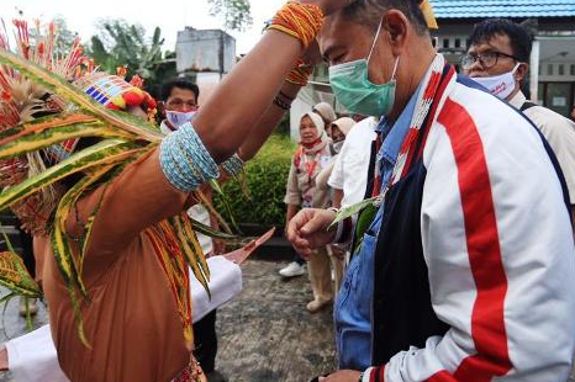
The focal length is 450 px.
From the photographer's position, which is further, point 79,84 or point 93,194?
point 79,84

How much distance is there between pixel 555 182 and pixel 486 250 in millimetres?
243

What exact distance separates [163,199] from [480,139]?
746 mm

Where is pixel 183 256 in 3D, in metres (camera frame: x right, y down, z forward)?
(-0.37, 0.23, 1.63)

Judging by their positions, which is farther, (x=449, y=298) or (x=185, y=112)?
(x=185, y=112)

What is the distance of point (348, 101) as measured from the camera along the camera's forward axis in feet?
4.87

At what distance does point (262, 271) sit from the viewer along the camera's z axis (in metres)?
6.06

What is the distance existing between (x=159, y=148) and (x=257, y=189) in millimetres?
5911

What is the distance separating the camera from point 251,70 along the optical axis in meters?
1.00

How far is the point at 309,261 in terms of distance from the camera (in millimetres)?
4713

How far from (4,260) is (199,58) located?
33.5 ft

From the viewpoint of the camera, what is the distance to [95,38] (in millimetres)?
15352

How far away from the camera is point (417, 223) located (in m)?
1.15

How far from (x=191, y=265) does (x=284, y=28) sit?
0.88 meters

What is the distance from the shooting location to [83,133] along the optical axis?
42.9 inches

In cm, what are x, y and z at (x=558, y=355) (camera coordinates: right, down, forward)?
(58, 35, 94)

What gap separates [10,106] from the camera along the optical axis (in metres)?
1.34

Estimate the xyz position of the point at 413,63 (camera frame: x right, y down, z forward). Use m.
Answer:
(0.41, -0.41, 1.41)

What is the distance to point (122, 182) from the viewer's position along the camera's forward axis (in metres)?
1.06

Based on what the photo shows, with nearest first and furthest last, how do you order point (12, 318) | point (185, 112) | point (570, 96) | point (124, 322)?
point (124, 322)
point (185, 112)
point (12, 318)
point (570, 96)

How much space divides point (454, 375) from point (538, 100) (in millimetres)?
13300

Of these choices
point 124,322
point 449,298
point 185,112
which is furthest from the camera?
point 185,112

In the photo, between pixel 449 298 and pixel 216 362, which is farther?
pixel 216 362
